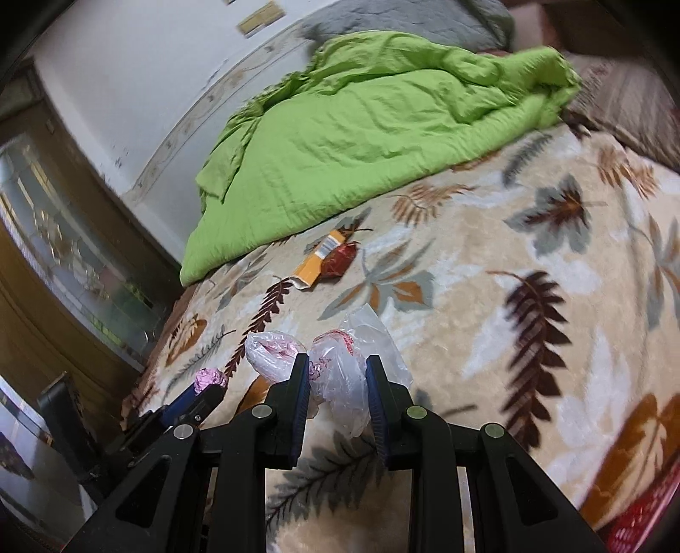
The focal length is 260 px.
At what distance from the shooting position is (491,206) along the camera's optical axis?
0.292 meters

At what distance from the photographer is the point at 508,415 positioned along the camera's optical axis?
135 millimetres

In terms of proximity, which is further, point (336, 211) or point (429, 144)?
point (336, 211)

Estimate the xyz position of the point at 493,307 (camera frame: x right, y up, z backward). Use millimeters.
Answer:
(140, -12, -201)

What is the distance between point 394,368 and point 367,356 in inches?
0.75

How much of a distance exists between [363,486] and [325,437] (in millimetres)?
59

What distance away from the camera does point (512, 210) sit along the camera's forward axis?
0.867ft

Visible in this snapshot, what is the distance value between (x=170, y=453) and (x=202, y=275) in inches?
31.20

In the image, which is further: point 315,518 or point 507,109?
point 507,109

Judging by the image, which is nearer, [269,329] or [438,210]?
[438,210]

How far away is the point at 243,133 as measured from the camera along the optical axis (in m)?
0.618

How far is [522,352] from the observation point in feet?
0.518

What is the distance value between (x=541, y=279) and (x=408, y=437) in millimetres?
211

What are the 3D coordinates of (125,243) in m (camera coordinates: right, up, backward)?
(-0.987, 0.239, -0.913)

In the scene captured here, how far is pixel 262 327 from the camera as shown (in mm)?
398

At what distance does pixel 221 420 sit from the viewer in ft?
0.943

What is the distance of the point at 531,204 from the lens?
25.1 cm
